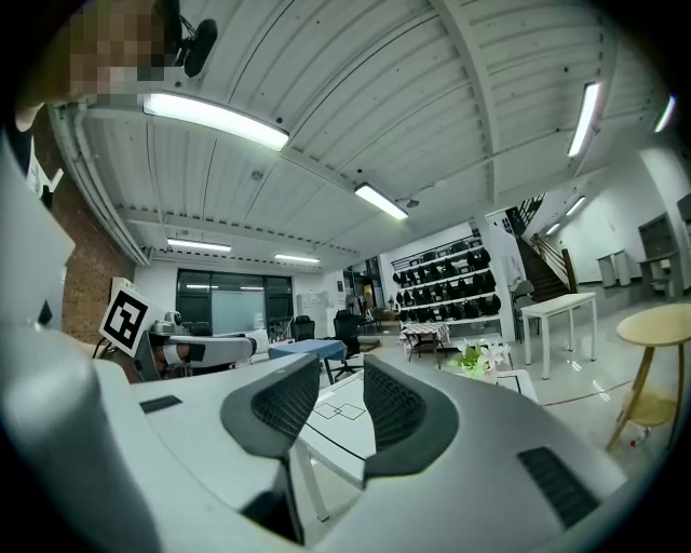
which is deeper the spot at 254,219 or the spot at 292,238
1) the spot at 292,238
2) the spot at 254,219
1
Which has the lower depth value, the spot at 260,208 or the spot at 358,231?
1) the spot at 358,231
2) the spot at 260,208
2
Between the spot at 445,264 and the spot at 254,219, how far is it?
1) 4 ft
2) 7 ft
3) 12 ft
3
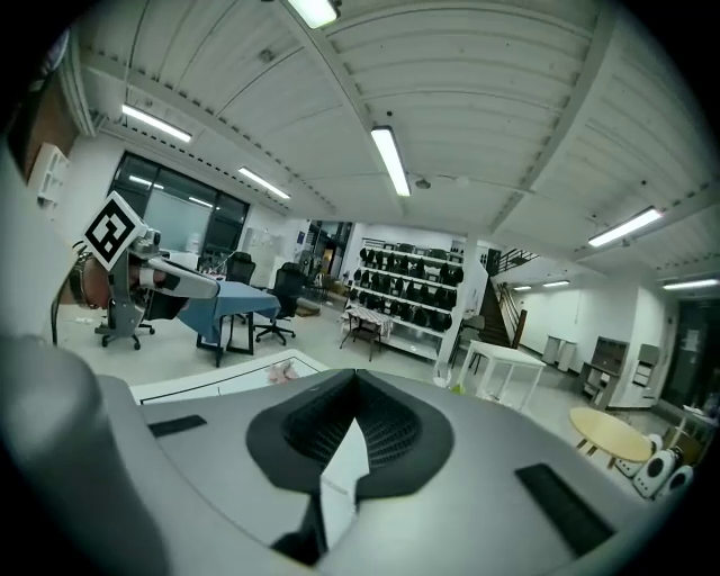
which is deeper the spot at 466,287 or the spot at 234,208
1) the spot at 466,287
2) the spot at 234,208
2
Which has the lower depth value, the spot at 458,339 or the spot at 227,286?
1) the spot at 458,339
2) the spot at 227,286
2
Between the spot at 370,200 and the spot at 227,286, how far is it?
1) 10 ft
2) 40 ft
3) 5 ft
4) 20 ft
1
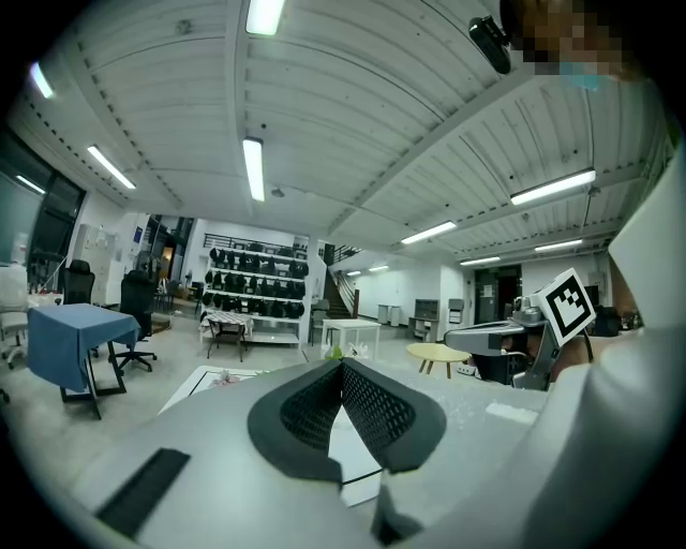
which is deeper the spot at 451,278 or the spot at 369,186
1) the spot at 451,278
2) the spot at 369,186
1
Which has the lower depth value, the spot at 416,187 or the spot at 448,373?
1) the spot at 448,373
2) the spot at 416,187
1
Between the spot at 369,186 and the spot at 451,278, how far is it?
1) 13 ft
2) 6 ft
1
